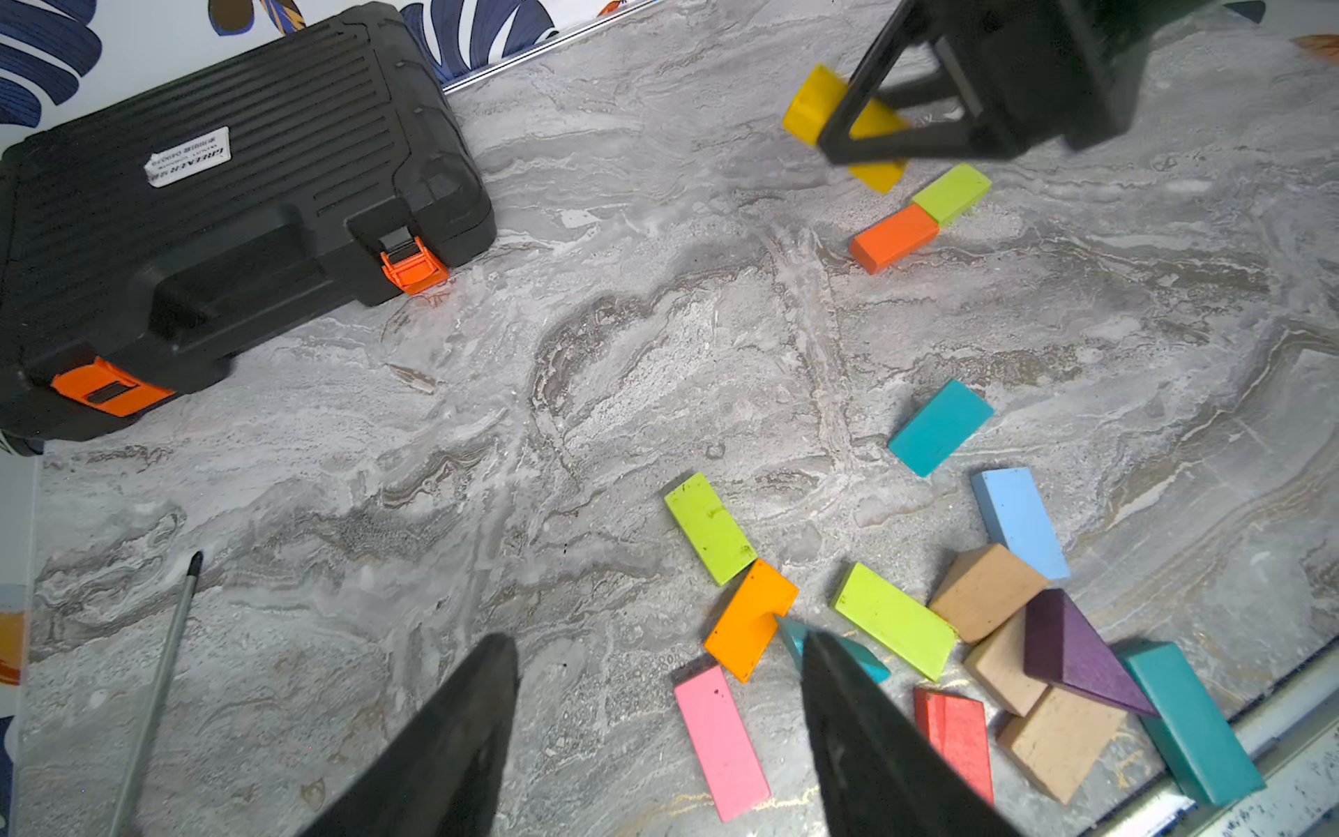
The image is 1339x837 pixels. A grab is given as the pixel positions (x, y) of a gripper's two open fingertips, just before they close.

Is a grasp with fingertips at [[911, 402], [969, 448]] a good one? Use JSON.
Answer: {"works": true}

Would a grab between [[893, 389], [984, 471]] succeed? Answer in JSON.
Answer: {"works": true}

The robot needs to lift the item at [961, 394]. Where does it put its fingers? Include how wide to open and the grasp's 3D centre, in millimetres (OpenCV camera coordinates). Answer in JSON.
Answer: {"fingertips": [[898, 405], [967, 464]], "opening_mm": 52, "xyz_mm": [178, 23, 305]}

